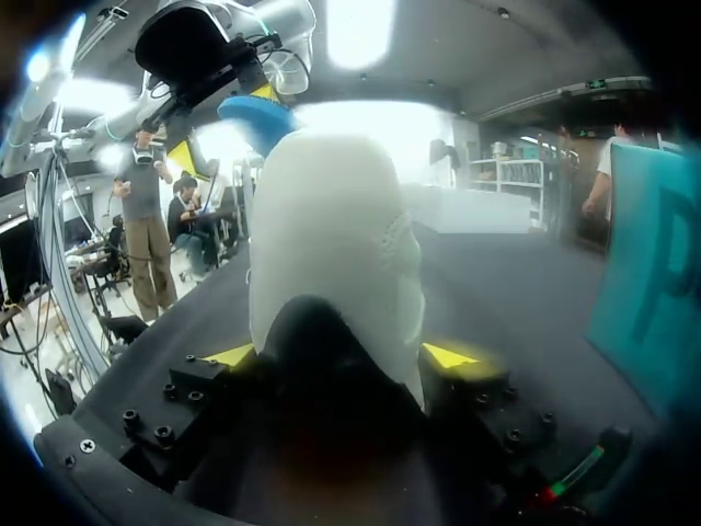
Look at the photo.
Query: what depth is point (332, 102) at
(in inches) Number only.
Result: 156.2
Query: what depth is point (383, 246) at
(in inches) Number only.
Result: 2.9
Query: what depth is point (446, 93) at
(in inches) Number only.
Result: 150.2
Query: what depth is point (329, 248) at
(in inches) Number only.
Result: 2.9
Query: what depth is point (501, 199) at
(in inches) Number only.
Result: 17.4
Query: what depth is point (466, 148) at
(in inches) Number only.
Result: 167.7
